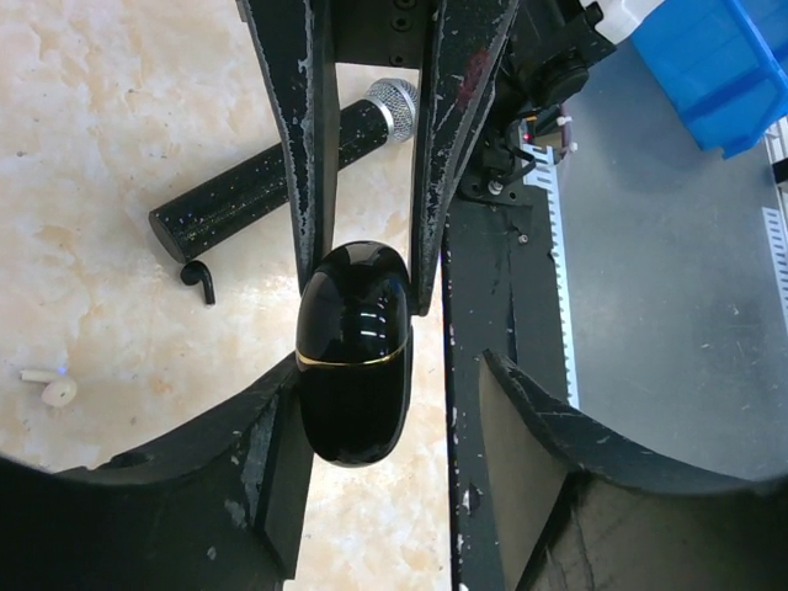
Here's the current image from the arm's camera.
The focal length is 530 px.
object width the glossy black oval charging case: 23 millimeters.
Euclidean the microphone at column 240, row 196–the whitish earbud at column 59, row 393: 159 millimeters.
object length the glossy black oval charging case: 50 millimeters.
the black earbud at column 193, row 271 to the glossy black oval charging case at column 353, row 319 straight line: 279 millimeters.
